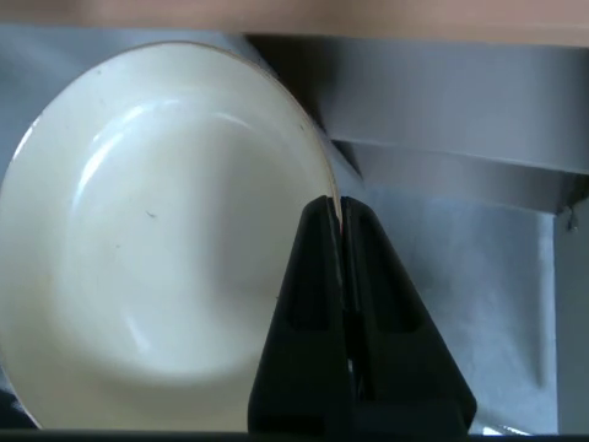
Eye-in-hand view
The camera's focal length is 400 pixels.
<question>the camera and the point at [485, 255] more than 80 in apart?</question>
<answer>Nope</answer>
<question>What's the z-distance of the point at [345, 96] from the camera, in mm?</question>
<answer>585 mm</answer>
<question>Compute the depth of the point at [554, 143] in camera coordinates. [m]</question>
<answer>0.473 m</answer>
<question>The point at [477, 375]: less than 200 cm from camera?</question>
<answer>Yep</answer>
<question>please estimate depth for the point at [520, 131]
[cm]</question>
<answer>48.7 cm</answer>
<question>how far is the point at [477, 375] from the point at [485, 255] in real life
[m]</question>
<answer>0.277 m</answer>
